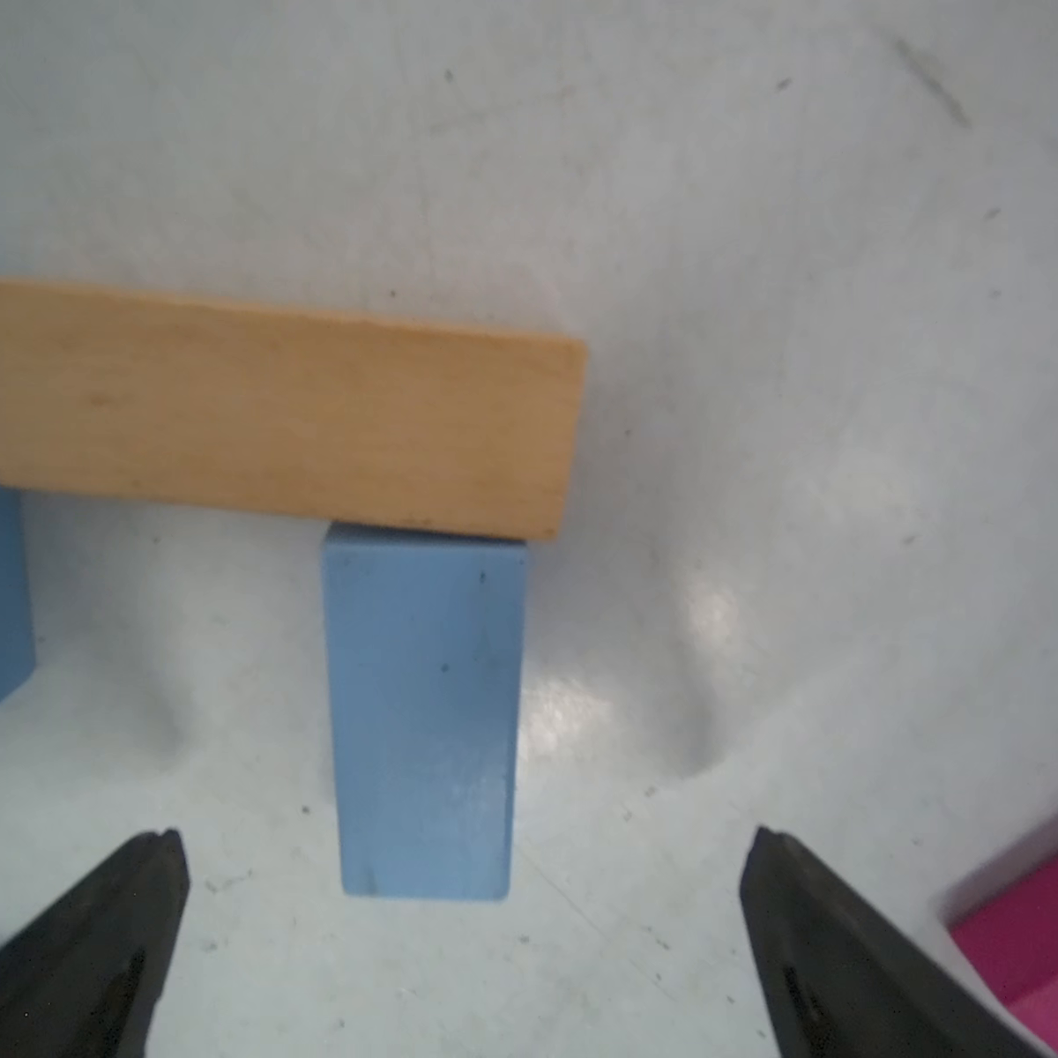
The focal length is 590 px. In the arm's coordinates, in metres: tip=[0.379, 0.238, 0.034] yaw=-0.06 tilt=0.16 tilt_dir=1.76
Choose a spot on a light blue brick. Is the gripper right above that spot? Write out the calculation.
Light blue brick: at (423, 705)
Where the gripper would land: (474, 867)
Error right in the picture: about -0.008 m
Error up in the picture: about 0.028 m
Picture right, in the arm's axes = (cos(yaw), sin(yaw)) = (cos(-0.06), sin(-0.06)) = (0.998, -0.060)
Picture up, in the arm's axes = (-sin(yaw), cos(yaw)) = (0.060, 0.998)
Move = error right * picture right + error up * picture up = -0.008 * (0.998, -0.060) + 0.028 * (0.060, 0.998) = (-0.006, 0.028) m
New position = tip + move = (0.379, 0.238) + (-0.006, 0.028) = (0.373, 0.266) m
Length of the move = sqrt((-0.006)^2 + 0.028^2) = 0.029 m
Lined up (within 0.02 m)? 0.029 >= 0.02, so no
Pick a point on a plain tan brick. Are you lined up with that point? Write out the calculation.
Plain tan brick: at (272, 408)
Where the gripper would land: (474, 867)
Error right in the picture: about -0.025 m
Error up in the picture: about 0.068 m
Picture right, in the arm's axes = (cos(yaw), sin(yaw)) = (cos(-0.06), sin(-0.06)) = (0.998, -0.060)
Picture up, in the arm's axes = (-sin(yaw), cos(yaw)) = (0.060, 0.998)
Move = error right * picture right + error up * picture up = -0.025 * (0.998, -0.060) + 0.068 * (0.060, 0.998) = (-0.021, 0.069) m
New position = tip + move = (0.379, 0.238) + (-0.021, 0.069) = (0.358, 0.307) m
Length of the move = sqrt((-0.021)^2 + 0.069^2) = 0.072 m
Lined up (within 0.02 m)? 0.072 >= 0.02, so no
